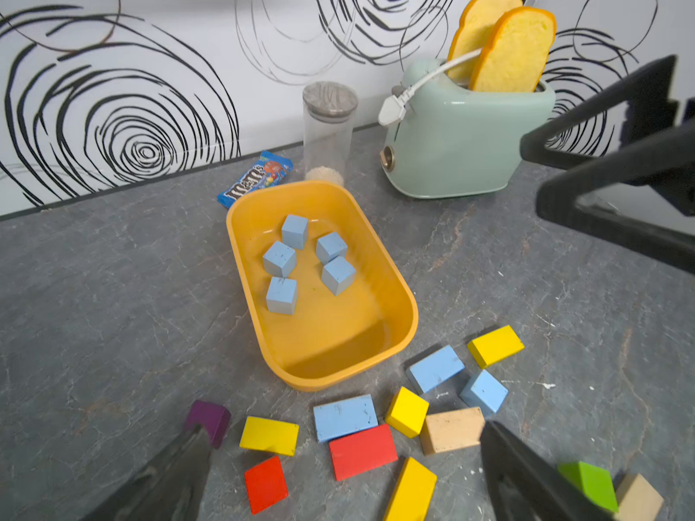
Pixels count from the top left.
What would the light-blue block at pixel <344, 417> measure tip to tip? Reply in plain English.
2.3 inches.

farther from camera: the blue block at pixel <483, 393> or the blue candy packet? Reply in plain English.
My answer is the blue candy packet.

